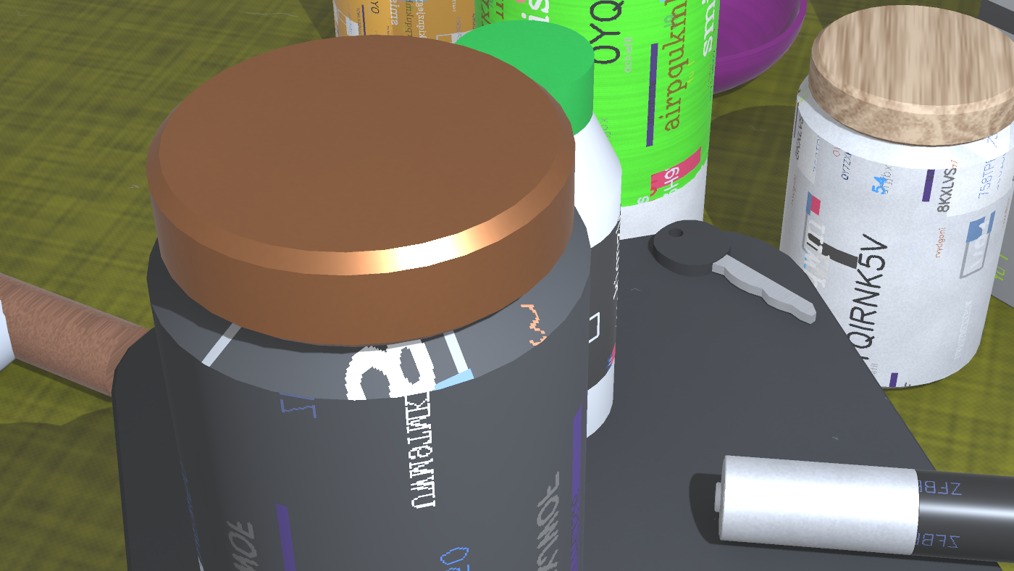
If you measured from the camera, how much farther would the key seen at (713, 255) be than the battery seen at (866, 509)? (Unit: inches) Tell me briefly.
=> 3.5 in behind.
Please report how much more distance separates the camera from the surface at (741, 61) than from the jar seen at (904, 183). (Unit: inches) Tell me briefly.
=> 6.9 in more distance.
nearer the camera? the surface at (596, 74) or the surface at (717, 127)
Tell me briefly.
=> The surface at (596, 74), I think.
Let me know how far beyond the surface at (275, 465) the surface at (923, 278) sits along the viewing direction. (Unit: inches) Tell me briefly.
=> Roughly 12.3 in farther from the camera.
Any idea how far the battery seen at (866, 509) is from the key seen at (713, 255)? (Unit: inches) Tell me briefly.
=> About 4.2 in, straight-line.
